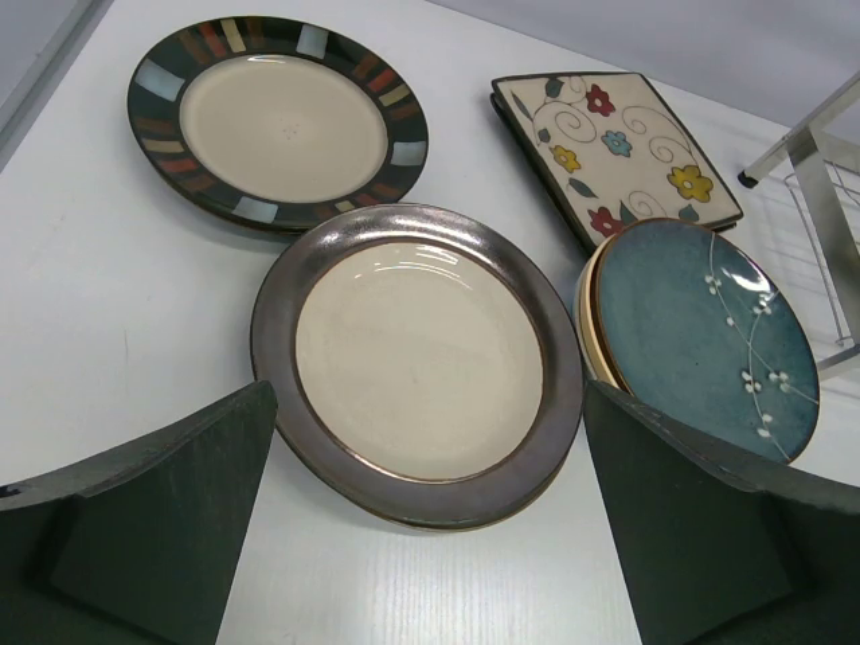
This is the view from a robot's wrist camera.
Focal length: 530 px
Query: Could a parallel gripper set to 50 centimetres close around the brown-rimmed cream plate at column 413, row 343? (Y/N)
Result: Y
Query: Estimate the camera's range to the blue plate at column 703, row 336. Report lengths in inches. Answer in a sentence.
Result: The blue plate at column 703, row 336 lies at roughly 16.7 inches from the camera.
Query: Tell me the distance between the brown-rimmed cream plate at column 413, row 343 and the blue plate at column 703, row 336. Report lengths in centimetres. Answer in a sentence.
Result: The 3D distance between the brown-rimmed cream plate at column 413, row 343 and the blue plate at column 703, row 336 comes to 24.1 centimetres.
